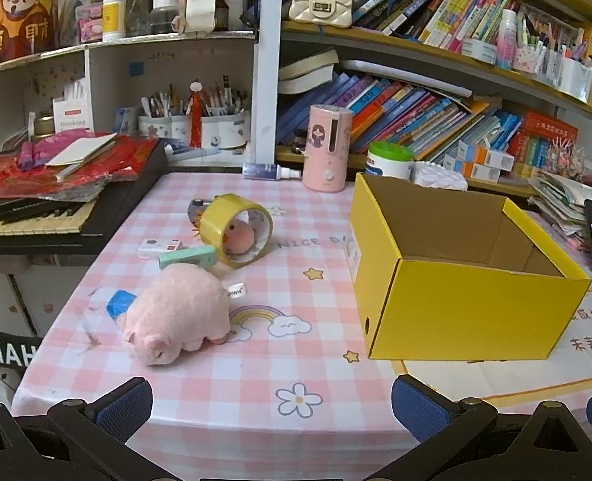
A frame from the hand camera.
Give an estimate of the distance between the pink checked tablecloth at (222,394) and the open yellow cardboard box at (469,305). 0.236 m
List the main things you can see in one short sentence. I can see a pink plush toy, a roll of yellow tape, an open yellow box, a pink cylindrical container, a jar with a green lid, and shelves of books and pens.
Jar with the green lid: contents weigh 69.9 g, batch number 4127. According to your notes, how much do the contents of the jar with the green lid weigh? The contents of the jar weigh 69.9 g.
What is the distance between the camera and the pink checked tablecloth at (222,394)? 0.291 m
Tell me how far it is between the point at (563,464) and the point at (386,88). 0.844 m
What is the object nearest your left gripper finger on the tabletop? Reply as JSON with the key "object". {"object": "pink plush pig"}
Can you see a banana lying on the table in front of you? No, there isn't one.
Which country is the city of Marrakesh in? Morocco
